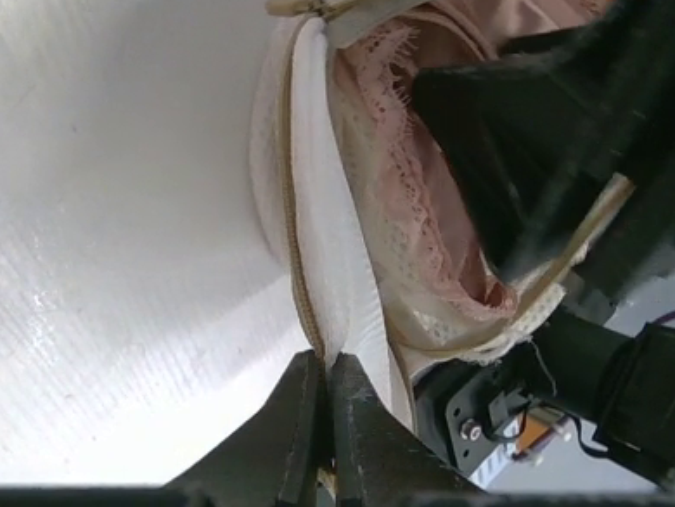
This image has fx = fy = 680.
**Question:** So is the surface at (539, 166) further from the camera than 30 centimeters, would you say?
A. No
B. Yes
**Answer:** A. No

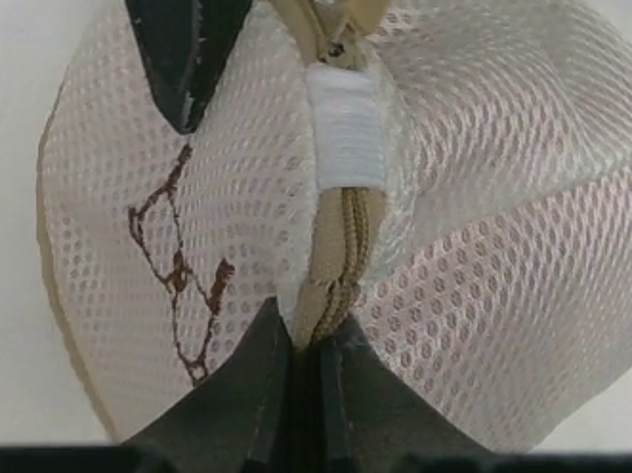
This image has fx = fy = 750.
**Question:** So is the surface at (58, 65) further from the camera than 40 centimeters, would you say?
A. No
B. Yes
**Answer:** A. No

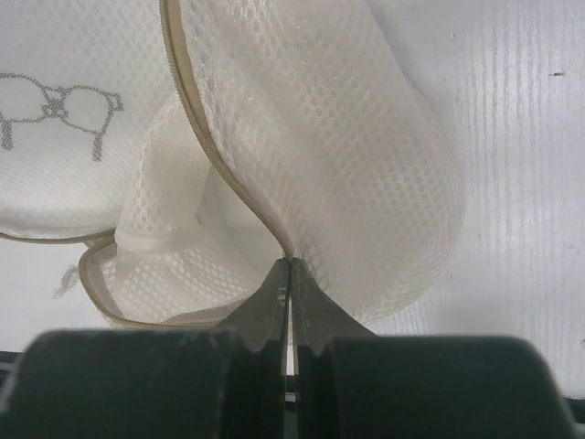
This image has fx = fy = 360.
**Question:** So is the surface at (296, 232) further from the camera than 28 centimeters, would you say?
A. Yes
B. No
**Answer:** B. No

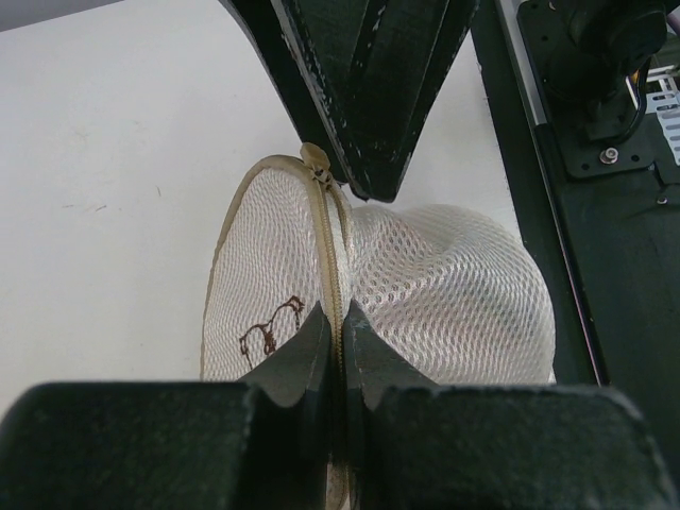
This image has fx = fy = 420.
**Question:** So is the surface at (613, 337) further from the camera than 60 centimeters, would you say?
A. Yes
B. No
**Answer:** B. No

